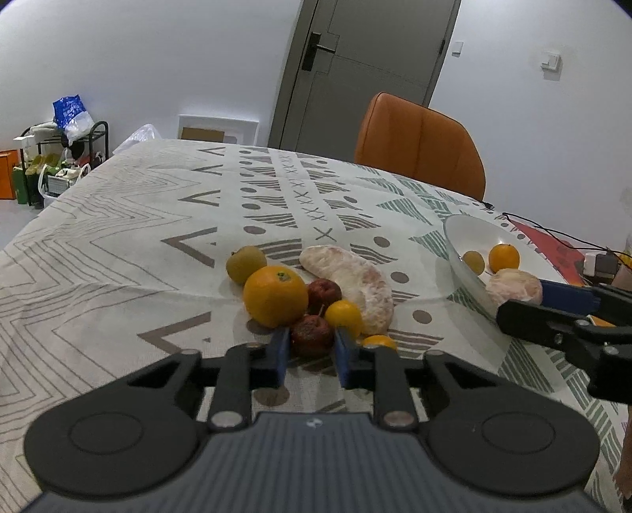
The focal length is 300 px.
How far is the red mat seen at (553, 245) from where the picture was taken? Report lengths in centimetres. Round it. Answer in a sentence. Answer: Seen from the camera, the red mat seen at (553, 245) lies at a depth of 56 centimetres.
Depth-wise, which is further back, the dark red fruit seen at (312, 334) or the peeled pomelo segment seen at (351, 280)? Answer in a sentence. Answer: In this photo, of the dark red fruit seen at (312, 334) and the peeled pomelo segment seen at (351, 280), the more distant one is the peeled pomelo segment.
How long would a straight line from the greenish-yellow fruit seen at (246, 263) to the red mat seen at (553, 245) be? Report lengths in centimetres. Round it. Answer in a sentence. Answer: The segment joining the greenish-yellow fruit seen at (246, 263) and the red mat seen at (553, 245) has a length of 75 centimetres.
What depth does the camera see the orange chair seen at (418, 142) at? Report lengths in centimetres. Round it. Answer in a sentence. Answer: Measured from the camera, the orange chair seen at (418, 142) is 77 centimetres away.
